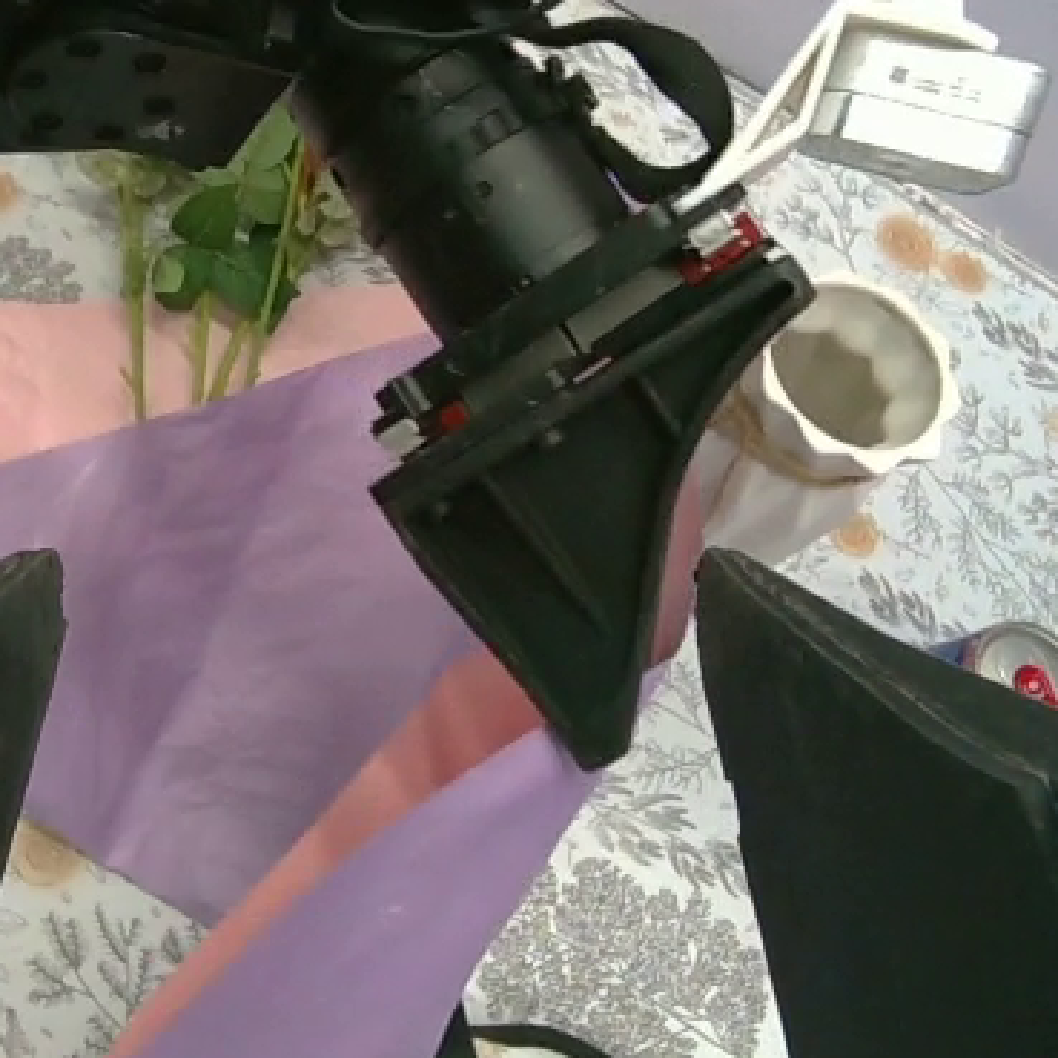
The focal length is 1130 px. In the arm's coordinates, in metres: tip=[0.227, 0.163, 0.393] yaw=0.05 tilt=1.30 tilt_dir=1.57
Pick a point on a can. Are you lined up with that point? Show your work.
Can: pixel (1025, 658)
Going straight down, the gripper lands at: (241, 819)
Gap right in the image ≈ 0.298 m
Gap up in the image ≈ 0.053 m
Image right, in the arm's axes = (cos(yaw), sin(yaw)) = (cos(0.05), sin(0.05)) = (0.999, 0.050)
Image up, in the arm's axes = (-sin(yaw), cos(yaw)) = (-0.050, 0.999)
Move = gap right * image right + gap up * image up = 0.298 * (0.999, 0.050) + 0.053 * (-0.050, 0.999) = (0.295, 0.068) m
Goal = tip + move = (0.227, 0.163) + (0.295, 0.068) = (0.522, 0.231) m
Distance to move = sqrt(0.295^2 + 0.068^2) = 0.303 m
Lined up (within 0.02 m)? 0.303 >= 0.02, so no
